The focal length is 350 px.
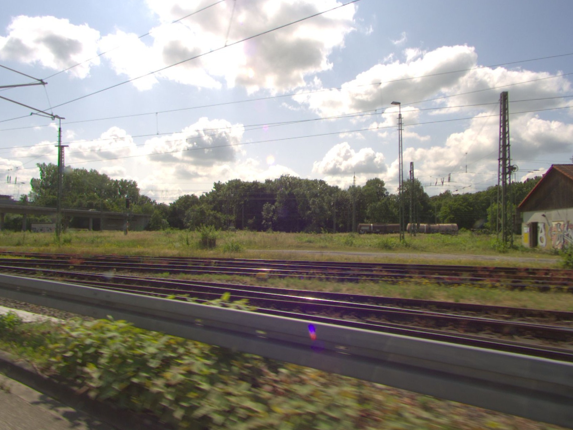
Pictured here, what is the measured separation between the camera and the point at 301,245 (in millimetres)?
31304

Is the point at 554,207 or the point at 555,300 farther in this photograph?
the point at 554,207

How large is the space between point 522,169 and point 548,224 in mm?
4623

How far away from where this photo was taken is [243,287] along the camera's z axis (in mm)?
9984

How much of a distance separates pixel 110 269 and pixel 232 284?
287 inches

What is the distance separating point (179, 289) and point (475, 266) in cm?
1469

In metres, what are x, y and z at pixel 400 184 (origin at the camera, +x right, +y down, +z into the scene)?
(10.15, -2.61, 31.46)

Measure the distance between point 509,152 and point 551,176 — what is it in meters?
3.53

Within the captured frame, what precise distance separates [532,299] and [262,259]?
42.5ft

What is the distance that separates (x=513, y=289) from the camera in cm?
1060

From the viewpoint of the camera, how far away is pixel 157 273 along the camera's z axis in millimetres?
14054

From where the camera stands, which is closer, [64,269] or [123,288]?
[123,288]

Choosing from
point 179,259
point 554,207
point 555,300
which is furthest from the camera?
point 554,207

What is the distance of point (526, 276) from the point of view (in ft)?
43.7

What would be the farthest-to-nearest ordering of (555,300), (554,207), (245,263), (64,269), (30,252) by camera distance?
(554,207) > (30,252) > (245,263) > (64,269) > (555,300)

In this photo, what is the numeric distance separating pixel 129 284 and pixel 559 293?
12.3 m

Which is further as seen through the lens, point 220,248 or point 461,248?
point 461,248

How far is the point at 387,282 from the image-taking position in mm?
11717

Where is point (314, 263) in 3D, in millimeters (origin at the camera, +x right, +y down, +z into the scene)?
(1513, 2471, 18718)

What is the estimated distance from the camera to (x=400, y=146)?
31727mm

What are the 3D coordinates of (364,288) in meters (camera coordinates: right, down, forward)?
(2.33, 2.11, 10.49)

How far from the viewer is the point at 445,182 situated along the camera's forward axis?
4074 cm

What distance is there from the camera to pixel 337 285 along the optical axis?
1093cm
